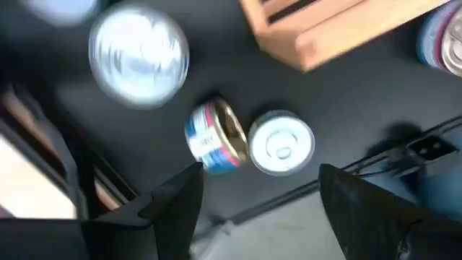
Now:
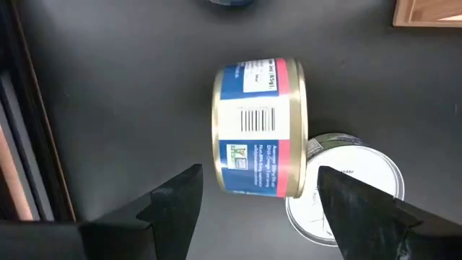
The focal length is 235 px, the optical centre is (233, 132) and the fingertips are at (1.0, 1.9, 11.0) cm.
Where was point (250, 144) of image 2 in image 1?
[209, 152]
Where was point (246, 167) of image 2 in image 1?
[214, 162]
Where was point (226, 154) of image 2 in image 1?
[202, 159]
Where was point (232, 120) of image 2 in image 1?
[197, 145]
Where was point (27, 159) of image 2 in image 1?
[110, 188]
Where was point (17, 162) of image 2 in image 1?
[106, 189]
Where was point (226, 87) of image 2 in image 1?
[188, 130]
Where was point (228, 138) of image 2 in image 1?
[200, 154]
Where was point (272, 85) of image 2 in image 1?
[205, 123]
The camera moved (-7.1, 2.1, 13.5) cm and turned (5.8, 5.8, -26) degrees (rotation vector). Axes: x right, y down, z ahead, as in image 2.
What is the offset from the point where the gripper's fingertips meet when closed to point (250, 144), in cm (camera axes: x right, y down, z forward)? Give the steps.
In image 1: (209, 152)
Lens distortion: small
Corrected for the turn = (209, 152) rotated by (-5.8, -5.8, 26) degrees = (173, 158)
Parallax in x = 173 - 250 = -77 px
Pixels from centre = 173 - 233 = -60 px
Depth = (focal length · move right - pixels from centre · move ahead) / parallax = (235 · (-7.1) - (-60) · 13.5) / (-77) = (-1668.5 - (-810)) / (-77) = -858.5 / (-77) = 11.1 cm
Right of the camera = (x - centre x) · depth / focal length = (250 - 233) · 11.1 / 235 = 0.8 cm
Down from the camera = (y - centre y) · depth / focal length = (144 - 132) · 11.1 / 235 = 0.6 cm
Offset = (right, down, depth) - fingertips = (0.8, 0.6, 11.1) - (1.0, 1.9, 11.0) = (-0.2, -1.3, 0.1) cm
Between the fingers? maybe
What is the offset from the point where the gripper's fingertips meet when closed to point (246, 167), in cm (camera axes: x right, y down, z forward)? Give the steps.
In image 1: (214, 162)
Lens distortion: small
Corrected for the turn = (214, 162) rotated by (-5.8, -5.8, 26) degrees = (173, 169)
Parallax in x = 173 - 246 = -73 px
Pixels from centre = 173 - 233 = -60 px
Depth = (focal length · move right - pixels from centre · move ahead) / parallax = (235 · (-7.1) - (-60) · 13.5) / (-73) = (-1668.5 - (-810)) / (-73) = -858.5 / (-73) = 11.8 cm
Right of the camera = (x - centre x) · depth / focal length = (246 - 233) · 11.8 / 235 = 0.7 cm
Down from the camera = (y - centre y) · depth / focal length = (167 - 132) · 11.8 / 235 = 1.8 cm
Offset = (right, down, depth) - fingertips = (0.7, 1.8, 11.8) - (1.0, 1.9, 11.0) = (-0.3, -0.1, 0.8) cm
Between the fingers? maybe
